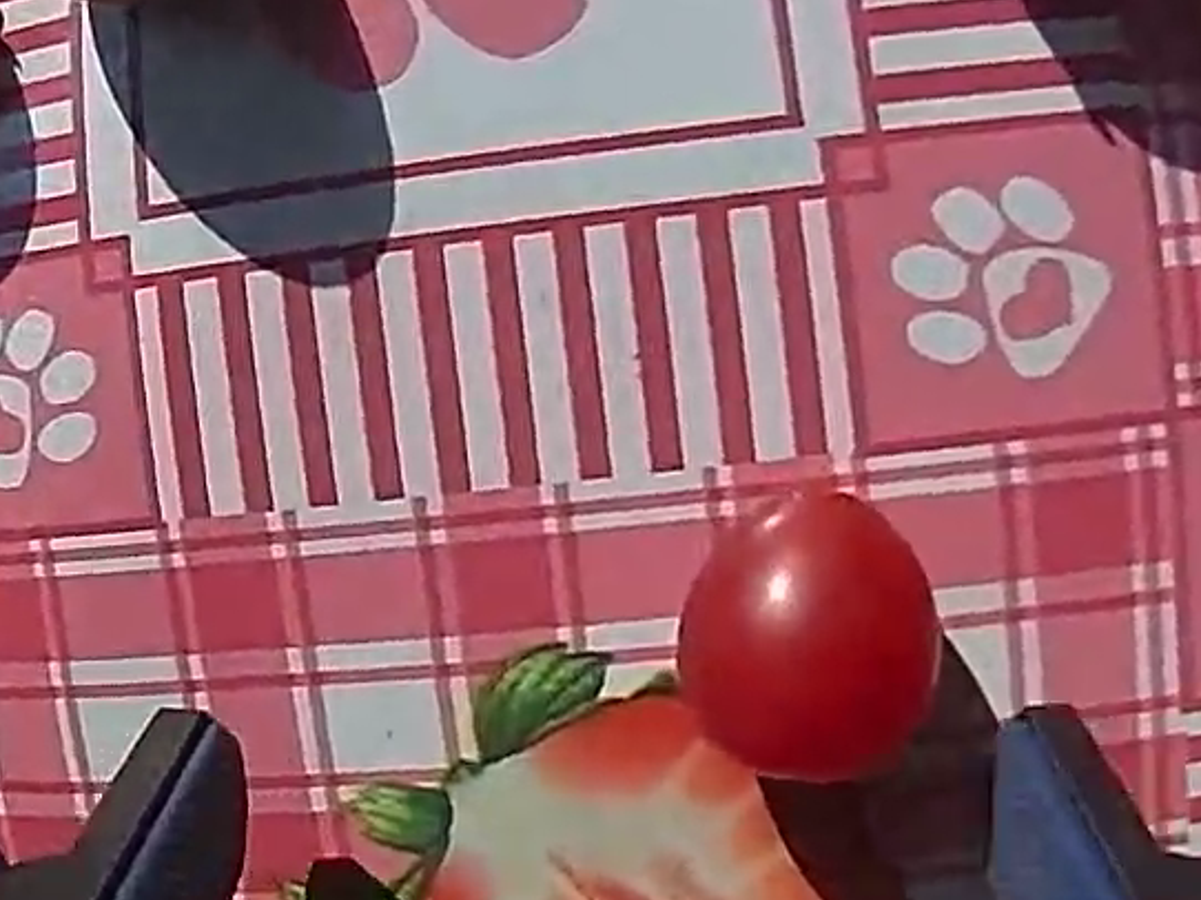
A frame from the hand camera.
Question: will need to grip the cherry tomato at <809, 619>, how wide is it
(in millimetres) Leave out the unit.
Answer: 23

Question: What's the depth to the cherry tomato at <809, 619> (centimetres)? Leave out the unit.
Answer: 10.9

